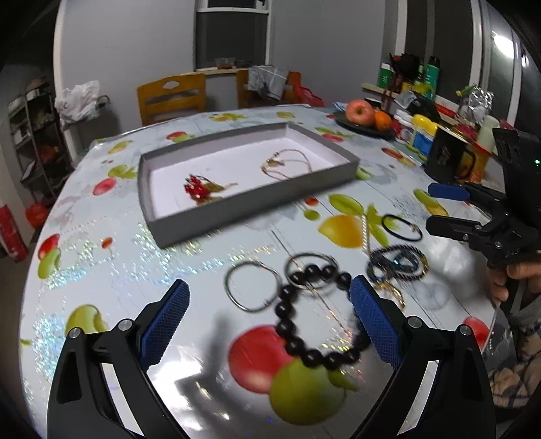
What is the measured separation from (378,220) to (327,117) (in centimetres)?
50.7

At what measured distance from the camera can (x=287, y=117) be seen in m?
0.58

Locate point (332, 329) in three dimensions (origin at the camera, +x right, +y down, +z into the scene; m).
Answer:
(0.047, 0.082, 0.141)

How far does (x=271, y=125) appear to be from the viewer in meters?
0.38

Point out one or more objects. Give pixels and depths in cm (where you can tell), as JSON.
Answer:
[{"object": "black bead bracelet", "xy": [314, 321]}, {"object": "worktop", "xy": [135, 280], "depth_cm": 16.1}]

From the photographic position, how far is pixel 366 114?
467 millimetres

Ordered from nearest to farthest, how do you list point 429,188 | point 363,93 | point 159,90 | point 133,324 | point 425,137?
point 133,324 → point 429,188 → point 425,137 → point 159,90 → point 363,93

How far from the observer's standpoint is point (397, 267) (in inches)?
7.12

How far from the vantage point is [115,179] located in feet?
0.96

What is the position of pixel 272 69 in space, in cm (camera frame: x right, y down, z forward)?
(0.7, -97.6, 106.1)

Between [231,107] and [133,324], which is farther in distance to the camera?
[231,107]

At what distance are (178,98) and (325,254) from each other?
130.7cm

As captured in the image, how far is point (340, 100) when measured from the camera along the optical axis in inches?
45.79

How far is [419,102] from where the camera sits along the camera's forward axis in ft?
1.53

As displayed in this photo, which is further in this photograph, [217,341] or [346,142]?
[346,142]

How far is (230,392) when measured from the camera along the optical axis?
0.10 meters

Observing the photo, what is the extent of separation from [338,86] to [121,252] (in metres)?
1.48

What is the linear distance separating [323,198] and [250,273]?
14.7cm
